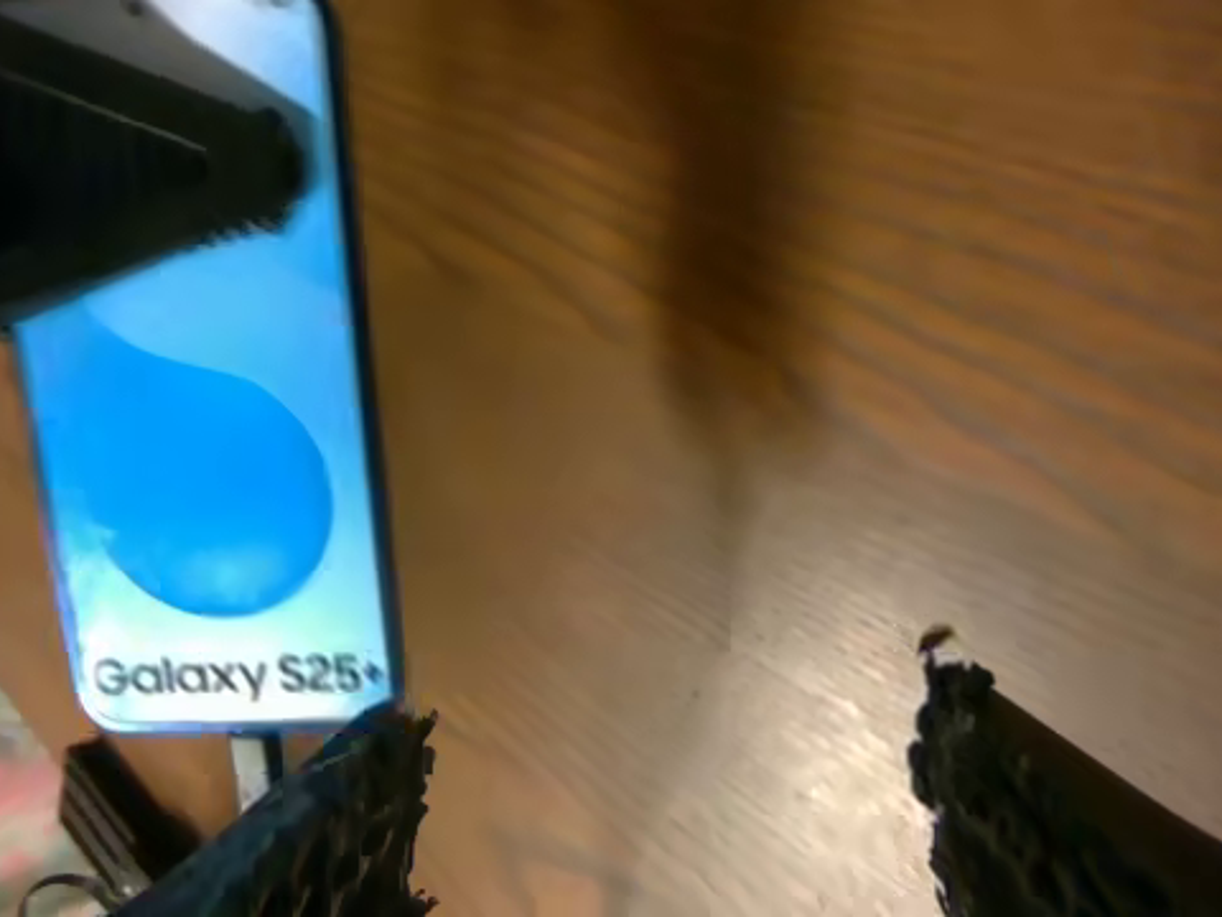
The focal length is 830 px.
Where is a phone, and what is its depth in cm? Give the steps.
Location: (199, 380)
Edges: (23, 384), (368, 348)
Apparent span = √((368 − 23)² + (384 − 348)²) = 347 px
Real span ≈ 7.3 cm
Distance = focal length × real span ÷ apparent span = 830 × 7.3 ÷ 347 = 17.5 cm
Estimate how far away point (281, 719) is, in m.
0.184
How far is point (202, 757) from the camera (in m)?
0.486
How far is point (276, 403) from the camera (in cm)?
16.9
